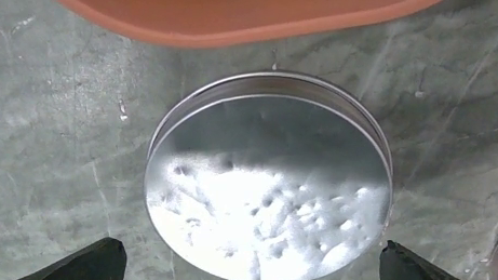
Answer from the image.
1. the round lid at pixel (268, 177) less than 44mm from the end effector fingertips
yes
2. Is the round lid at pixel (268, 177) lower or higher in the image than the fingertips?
higher
